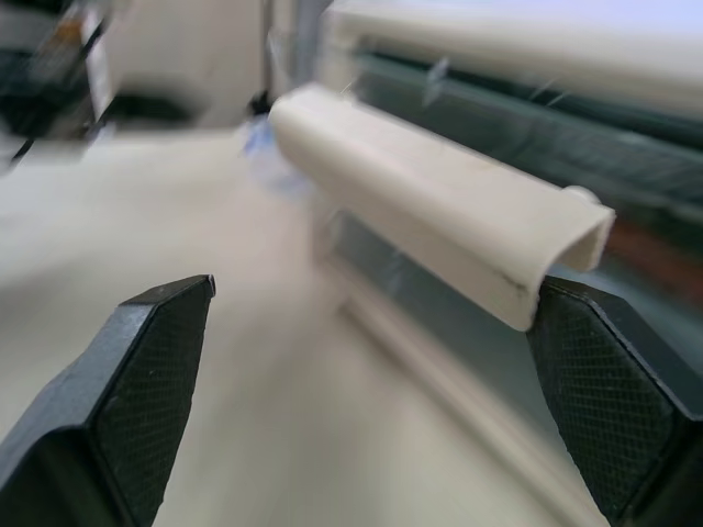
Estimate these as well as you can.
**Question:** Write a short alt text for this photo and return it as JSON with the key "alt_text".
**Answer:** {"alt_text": "Wrist-camera view of two dark gripper fingers near a cream-colored curved piece on the front of a clear container, with a pale surface below."}

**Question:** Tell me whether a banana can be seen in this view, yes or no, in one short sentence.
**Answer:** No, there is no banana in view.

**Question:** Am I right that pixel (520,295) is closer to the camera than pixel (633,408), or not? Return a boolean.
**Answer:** False

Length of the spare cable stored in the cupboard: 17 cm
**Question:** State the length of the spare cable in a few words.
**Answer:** 17 cm

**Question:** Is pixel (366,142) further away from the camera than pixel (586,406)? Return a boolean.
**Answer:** True

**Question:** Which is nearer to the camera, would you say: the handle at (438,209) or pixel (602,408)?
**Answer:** Pixel (602,408)

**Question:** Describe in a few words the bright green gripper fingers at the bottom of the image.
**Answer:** They're black, not green, with textured pads.

